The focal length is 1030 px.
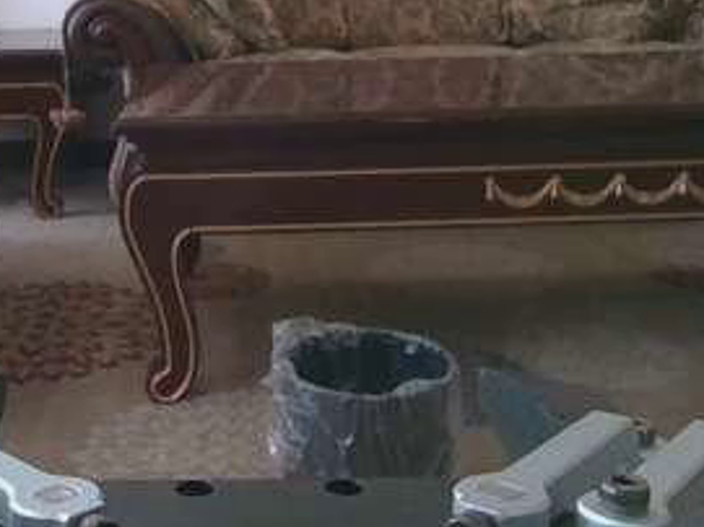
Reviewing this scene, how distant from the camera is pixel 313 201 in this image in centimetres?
171.1

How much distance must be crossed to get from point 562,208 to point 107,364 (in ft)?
2.845

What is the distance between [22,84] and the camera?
2.771 m

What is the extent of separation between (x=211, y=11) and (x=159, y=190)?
1.316 metres

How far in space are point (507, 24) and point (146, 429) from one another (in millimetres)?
2178

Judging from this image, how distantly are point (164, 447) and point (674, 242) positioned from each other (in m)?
1.635

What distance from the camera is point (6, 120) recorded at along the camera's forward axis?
271.1 cm

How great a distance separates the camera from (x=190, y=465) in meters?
1.574

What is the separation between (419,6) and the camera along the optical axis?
11.006 feet

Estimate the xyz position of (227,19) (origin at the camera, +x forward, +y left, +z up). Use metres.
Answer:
(2.845, 0.354, 0.693)

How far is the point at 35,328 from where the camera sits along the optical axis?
6.882 ft

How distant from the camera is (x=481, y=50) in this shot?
131.79 inches

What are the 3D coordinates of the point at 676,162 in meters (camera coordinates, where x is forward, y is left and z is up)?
(1.785, -0.529, 0.173)

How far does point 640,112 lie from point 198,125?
709 mm

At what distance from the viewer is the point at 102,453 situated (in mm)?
1598

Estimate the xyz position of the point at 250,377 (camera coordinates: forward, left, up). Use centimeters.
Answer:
(189.2, 18.9, -20.6)

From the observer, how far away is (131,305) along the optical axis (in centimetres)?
222.2

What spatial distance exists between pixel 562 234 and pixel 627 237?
0.177 meters
